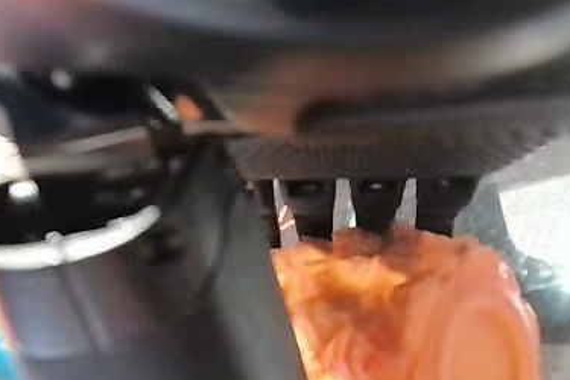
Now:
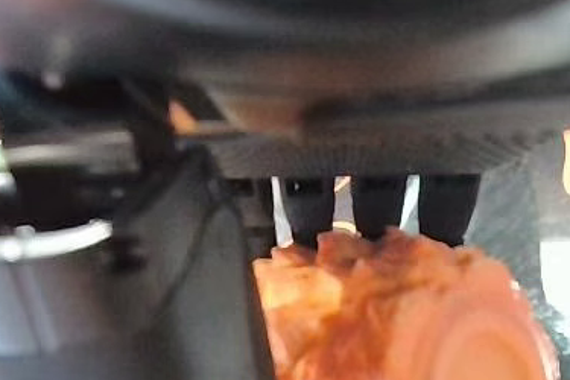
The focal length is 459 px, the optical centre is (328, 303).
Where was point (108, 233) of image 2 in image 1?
moved
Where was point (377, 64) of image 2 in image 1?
on the gripper
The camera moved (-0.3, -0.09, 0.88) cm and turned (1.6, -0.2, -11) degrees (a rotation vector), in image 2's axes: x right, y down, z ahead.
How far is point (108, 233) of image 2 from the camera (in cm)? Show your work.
Match in image 1: it moved, so can't triangulate
Depth ≈ 4.7 cm
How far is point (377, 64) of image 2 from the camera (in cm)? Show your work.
Match in image 1: it moves with the camera, so can't triangulate
Depth ≈ 4.8 cm
